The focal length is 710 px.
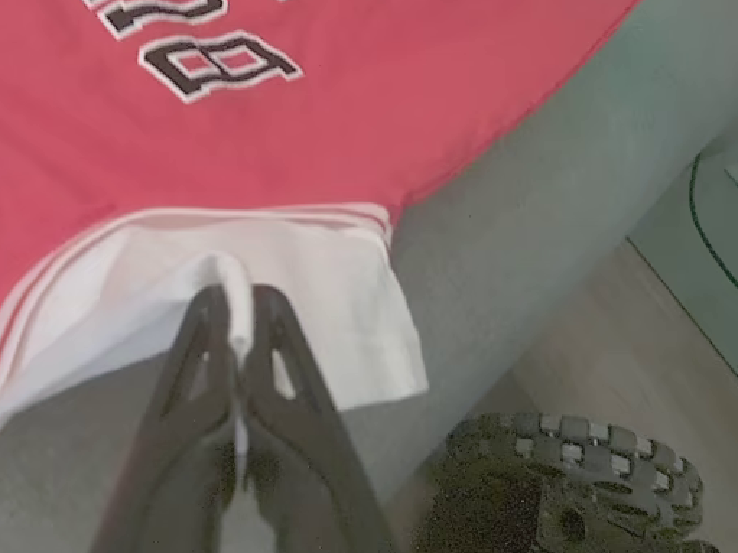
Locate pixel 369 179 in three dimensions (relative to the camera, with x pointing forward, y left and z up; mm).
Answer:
(263, 0, 36)

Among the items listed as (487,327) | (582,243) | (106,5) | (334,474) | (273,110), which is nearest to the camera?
(334,474)

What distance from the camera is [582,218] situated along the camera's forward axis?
0.381 metres

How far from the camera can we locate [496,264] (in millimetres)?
331

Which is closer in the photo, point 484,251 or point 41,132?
point 41,132

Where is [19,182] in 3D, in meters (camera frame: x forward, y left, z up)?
(0.206, 0.109, 0.029)

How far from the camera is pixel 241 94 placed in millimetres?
261

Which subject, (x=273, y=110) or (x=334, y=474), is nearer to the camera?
(x=334, y=474)

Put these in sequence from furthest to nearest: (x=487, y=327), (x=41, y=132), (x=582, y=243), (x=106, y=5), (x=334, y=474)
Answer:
(x=582, y=243), (x=487, y=327), (x=106, y=5), (x=41, y=132), (x=334, y=474)

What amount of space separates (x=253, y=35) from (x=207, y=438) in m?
0.231

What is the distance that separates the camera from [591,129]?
0.399 meters

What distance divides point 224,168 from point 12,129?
0.073 metres

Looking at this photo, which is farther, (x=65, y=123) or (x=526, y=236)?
(x=526, y=236)

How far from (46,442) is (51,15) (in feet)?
0.477

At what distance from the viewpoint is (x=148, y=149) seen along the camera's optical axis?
9.12 inches

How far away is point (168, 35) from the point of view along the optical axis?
0.250m

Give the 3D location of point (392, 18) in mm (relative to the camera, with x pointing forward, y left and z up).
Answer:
(322, -10, 118)

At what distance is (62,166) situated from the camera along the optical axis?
0.214m

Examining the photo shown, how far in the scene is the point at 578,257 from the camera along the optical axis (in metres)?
0.373

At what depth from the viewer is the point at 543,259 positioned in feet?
1.162

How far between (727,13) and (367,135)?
384mm

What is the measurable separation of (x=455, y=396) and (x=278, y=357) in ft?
0.712
